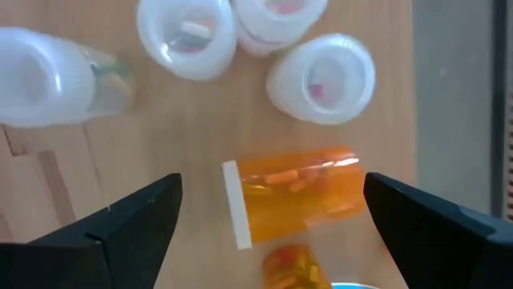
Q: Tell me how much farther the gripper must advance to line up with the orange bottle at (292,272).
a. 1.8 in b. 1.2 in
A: b. 1.2 in
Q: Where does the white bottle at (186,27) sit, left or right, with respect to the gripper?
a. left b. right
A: a. left
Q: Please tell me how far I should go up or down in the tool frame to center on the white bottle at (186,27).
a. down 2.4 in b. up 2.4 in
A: b. up 2.4 in
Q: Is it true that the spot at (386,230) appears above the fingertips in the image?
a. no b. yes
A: a. no
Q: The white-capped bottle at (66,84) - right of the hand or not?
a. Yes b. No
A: b. No
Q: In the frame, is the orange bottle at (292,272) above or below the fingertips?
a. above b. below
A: b. below
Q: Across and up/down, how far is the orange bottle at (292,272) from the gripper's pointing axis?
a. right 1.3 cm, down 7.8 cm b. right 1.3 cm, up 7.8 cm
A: a. right 1.3 cm, down 7.8 cm
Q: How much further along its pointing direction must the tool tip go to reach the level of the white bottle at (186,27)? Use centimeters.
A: 0.6 cm
